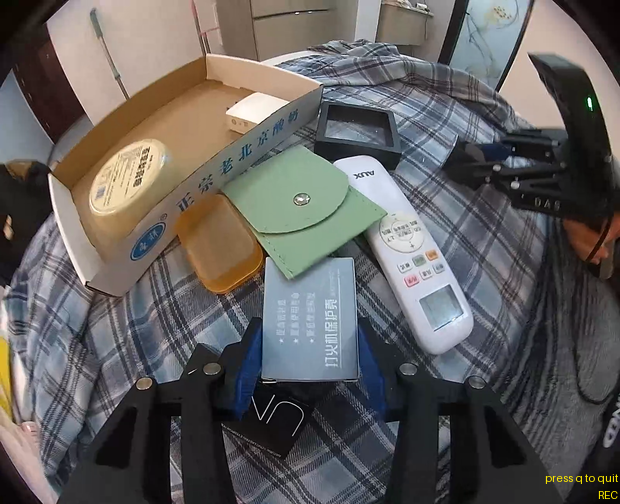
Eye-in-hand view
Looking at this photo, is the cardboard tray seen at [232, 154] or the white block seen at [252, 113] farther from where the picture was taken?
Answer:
the white block
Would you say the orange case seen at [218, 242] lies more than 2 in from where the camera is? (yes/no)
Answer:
yes
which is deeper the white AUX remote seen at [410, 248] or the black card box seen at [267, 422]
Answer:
the white AUX remote
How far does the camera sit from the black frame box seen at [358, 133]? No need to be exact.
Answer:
roughly 8 in
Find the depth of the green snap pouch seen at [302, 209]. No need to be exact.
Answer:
roughly 5 in
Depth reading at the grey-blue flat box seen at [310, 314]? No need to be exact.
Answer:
roughly 4 in
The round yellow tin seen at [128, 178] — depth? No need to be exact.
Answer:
roughly 4 in
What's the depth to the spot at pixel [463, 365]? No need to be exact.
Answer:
roughly 5 in
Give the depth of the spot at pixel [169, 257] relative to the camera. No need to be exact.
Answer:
roughly 6 in
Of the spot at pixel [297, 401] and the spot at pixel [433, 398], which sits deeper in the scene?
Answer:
the spot at pixel [297, 401]
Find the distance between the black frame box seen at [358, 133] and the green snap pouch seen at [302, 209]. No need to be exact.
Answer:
roughly 5 in
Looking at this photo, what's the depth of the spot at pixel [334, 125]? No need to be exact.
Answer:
roughly 8 in
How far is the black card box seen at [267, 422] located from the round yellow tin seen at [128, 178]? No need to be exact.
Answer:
roughly 6 in
